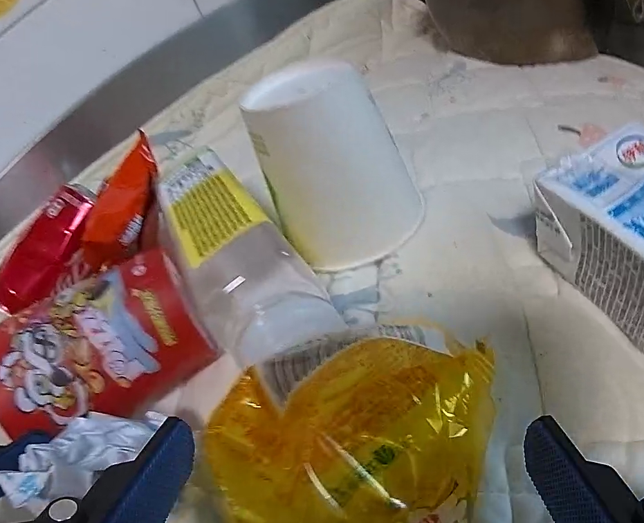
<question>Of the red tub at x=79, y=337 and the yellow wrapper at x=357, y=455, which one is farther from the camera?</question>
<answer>red tub</answer>
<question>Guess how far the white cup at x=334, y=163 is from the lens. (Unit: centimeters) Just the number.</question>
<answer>16.8</answer>
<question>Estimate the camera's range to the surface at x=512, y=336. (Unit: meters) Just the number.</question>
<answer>0.144</answer>
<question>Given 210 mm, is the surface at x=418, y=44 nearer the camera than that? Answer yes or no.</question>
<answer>No.</answer>
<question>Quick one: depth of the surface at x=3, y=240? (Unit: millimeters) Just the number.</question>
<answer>302</answer>
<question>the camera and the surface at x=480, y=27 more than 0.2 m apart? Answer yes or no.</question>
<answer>Yes.</answer>
